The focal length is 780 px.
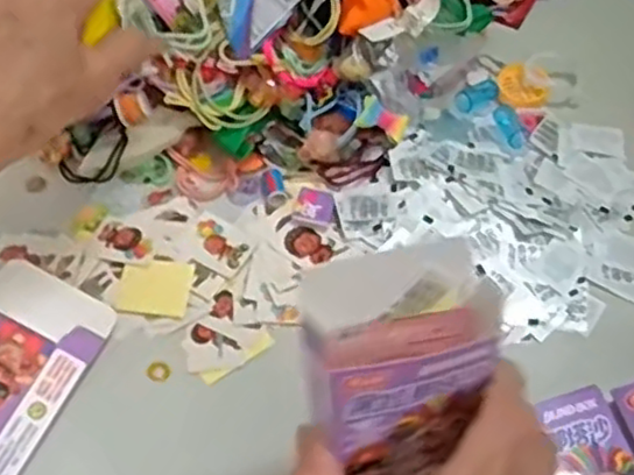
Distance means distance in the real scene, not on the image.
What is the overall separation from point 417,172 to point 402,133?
0.099 ft

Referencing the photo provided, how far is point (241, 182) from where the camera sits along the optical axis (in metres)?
0.470

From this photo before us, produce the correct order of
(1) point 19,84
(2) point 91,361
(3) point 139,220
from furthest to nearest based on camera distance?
(3) point 139,220 → (2) point 91,361 → (1) point 19,84

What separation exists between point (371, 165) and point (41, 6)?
0.663 ft

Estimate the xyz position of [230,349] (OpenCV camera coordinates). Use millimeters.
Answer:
(-46, 60, 414)

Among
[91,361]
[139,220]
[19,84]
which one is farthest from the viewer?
[139,220]

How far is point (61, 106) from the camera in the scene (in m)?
0.339

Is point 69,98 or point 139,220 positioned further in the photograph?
point 139,220

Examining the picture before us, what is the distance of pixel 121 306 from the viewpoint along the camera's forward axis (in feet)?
1.410

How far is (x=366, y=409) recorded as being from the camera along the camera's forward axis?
0.280m

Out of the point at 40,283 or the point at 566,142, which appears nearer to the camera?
the point at 40,283

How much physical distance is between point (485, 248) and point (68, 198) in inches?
9.78

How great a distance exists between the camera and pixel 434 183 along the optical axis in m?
0.444

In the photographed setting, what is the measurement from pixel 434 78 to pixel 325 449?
0.956 feet

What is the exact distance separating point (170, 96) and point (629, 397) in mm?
296

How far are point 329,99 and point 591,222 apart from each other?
0.169m

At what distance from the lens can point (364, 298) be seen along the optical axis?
0.277 meters

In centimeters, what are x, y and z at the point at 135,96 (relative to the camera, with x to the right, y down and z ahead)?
(-10.7, -8.3, 46.2)

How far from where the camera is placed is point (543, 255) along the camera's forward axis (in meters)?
0.426

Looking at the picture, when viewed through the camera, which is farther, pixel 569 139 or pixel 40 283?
pixel 569 139

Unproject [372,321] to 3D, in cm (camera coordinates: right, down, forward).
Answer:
(2.0, 3.1, 28.3)

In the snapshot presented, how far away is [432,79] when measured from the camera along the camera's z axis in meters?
0.504

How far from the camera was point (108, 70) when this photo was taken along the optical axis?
0.362 m
